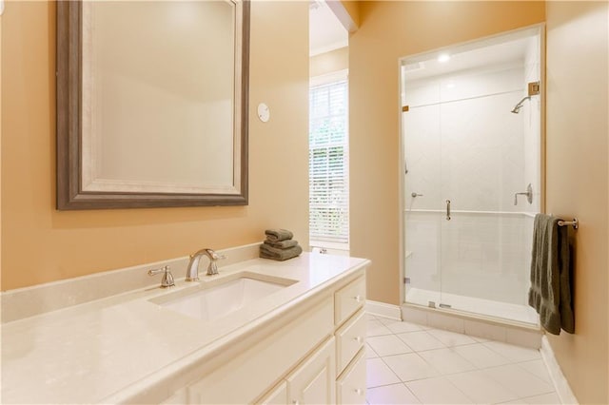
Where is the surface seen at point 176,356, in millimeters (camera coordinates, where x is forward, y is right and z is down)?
(583, -255, 306)

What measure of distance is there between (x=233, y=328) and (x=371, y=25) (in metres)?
3.00

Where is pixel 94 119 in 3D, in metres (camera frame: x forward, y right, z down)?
(0.89, -0.64, -0.25)

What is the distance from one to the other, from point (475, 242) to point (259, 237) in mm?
2459

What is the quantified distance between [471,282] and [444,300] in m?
0.43

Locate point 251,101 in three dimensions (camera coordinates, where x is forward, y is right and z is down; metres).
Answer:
(1.49, -0.27, -0.52)

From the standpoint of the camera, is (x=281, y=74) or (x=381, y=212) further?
(x=381, y=212)

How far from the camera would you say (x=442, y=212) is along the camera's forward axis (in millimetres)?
3051

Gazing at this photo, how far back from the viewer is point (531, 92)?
7.53 feet

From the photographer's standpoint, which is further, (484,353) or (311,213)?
(311,213)

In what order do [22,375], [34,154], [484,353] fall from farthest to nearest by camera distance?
[484,353]
[34,154]
[22,375]

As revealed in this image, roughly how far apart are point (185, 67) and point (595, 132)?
5.65 ft

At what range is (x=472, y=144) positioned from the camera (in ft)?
9.83

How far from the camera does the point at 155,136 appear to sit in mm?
1067

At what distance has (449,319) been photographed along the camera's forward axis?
2490 millimetres

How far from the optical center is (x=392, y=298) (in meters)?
2.71

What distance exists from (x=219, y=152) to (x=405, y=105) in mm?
2048

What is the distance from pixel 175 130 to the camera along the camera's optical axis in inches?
44.7

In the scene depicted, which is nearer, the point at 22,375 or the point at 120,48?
the point at 22,375

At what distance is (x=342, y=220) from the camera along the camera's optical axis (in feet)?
12.2

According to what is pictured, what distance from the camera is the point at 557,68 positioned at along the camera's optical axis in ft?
5.96

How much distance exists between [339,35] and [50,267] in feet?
11.7

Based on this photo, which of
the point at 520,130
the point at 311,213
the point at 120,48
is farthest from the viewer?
the point at 311,213
